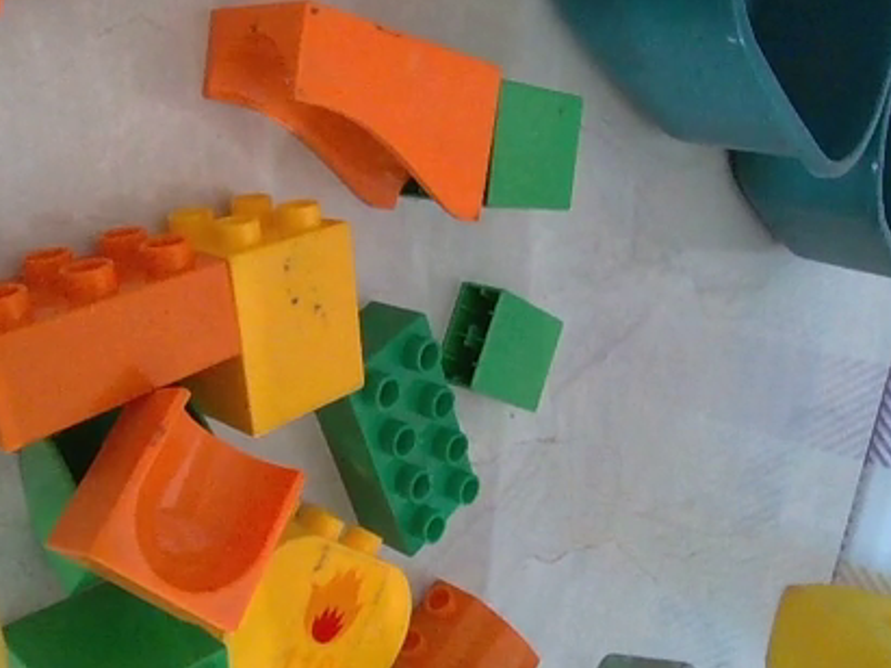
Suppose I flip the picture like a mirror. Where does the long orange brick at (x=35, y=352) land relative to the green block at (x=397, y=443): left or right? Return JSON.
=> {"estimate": "right"}
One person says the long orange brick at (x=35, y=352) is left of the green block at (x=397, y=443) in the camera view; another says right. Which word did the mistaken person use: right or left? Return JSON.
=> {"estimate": "right"}
